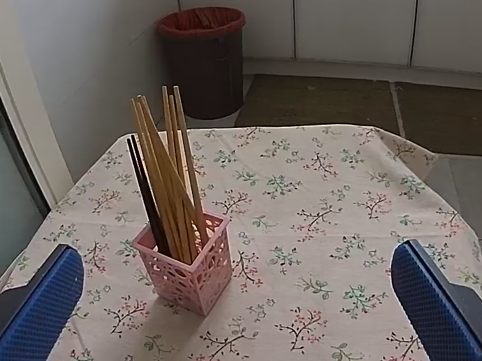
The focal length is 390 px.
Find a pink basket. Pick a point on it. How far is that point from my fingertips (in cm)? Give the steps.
Where the fingertips would meet: pixel (240, 250), depth ≈ 12.9 cm
Pink basket: pixel (193, 287), depth ≈ 38.2 cm
Ahead = object depth − fingertip depth = 38.2 − 12.9 = 25.3 cm
Right of the fingertips ≈ -4.5 cm
Down from the fingertips ≈ 11.2 cm
Total distance = √(ahead² + right² + down²) = √(25.3² + (-4.5)² + 11.2²) = 28.0 cm
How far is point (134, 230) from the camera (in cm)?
52.8
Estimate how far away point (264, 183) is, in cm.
58.4
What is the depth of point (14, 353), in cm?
7.2
